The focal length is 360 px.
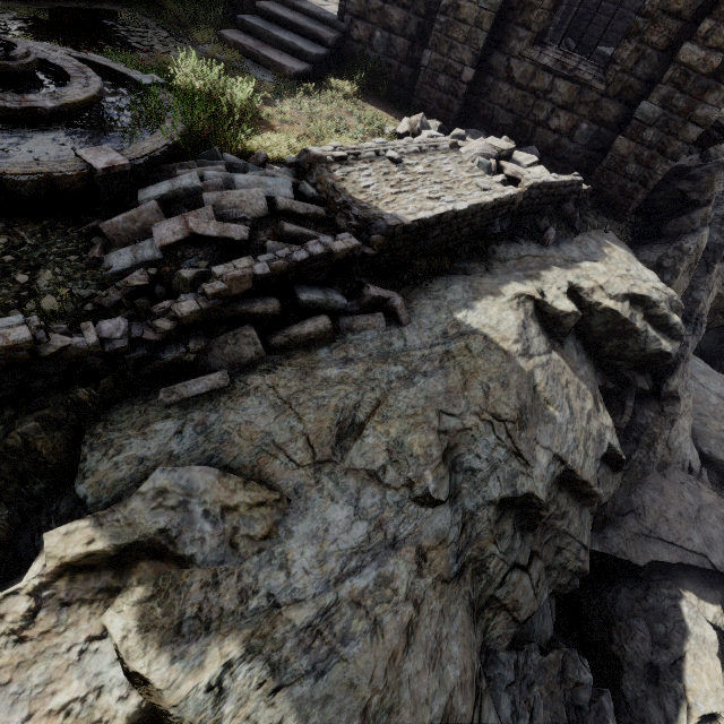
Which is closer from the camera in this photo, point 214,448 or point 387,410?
point 214,448

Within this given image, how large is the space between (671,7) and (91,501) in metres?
12.0

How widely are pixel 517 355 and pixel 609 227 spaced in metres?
5.94

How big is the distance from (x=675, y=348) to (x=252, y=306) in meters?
8.70

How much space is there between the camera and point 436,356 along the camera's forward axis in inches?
183

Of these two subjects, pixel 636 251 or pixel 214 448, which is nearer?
pixel 214 448

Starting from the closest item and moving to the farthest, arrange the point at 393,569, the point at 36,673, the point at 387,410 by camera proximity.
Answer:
the point at 36,673
the point at 393,569
the point at 387,410

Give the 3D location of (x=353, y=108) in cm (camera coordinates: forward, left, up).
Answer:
(888, 21, 623)

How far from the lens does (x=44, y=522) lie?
9.97ft

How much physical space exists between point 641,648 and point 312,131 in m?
12.2

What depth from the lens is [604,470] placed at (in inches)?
249

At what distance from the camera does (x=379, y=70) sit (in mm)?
9711

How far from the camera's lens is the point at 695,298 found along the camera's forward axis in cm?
1020

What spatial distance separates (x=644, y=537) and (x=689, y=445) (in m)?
5.21

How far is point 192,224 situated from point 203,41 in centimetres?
832

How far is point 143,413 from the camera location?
3.33m

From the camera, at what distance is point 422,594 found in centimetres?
321

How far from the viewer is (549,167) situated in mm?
9383

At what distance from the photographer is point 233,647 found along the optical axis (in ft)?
8.06

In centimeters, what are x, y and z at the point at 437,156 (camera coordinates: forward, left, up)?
(662, -138, 376)

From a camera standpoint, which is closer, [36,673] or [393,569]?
[36,673]

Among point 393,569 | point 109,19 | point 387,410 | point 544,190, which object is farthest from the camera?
point 109,19

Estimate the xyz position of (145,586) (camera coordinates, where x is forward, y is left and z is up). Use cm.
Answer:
(255, 152, -158)
